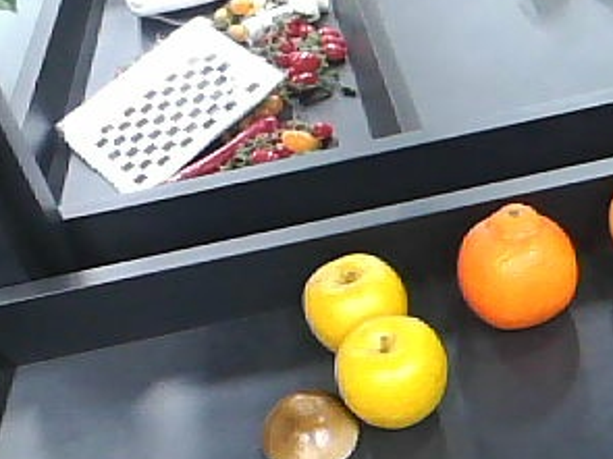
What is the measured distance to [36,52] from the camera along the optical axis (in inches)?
48.17

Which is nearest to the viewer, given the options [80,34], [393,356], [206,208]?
[393,356]

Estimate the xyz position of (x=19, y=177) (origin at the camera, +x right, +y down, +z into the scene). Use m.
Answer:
(-0.231, -0.041, 0.871)

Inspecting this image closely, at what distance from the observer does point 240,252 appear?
0.842m

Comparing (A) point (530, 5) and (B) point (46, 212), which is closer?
(B) point (46, 212)

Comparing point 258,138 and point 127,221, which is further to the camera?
point 258,138

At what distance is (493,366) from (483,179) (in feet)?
0.742

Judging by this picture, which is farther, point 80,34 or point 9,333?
point 80,34

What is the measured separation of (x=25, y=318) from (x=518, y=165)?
17.49 inches

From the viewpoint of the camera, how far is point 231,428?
77.8 cm

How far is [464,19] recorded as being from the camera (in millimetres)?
1218

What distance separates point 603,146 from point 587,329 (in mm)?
217

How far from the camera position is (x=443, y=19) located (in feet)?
4.031

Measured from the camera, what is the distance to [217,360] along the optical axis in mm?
845

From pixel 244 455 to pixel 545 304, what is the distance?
0.819ft

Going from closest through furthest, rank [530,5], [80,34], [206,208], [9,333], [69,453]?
[69,453]
[9,333]
[206,208]
[530,5]
[80,34]

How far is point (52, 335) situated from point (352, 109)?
1.359 feet

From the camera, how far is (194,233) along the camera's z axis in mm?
951

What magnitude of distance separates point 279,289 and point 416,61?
413 mm

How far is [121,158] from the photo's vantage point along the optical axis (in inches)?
43.45

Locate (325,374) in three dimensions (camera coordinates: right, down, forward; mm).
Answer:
(14, 115, 805)

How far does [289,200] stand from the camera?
3.066ft

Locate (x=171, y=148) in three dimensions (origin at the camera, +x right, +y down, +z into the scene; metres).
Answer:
(-0.138, -0.082, 1.086)
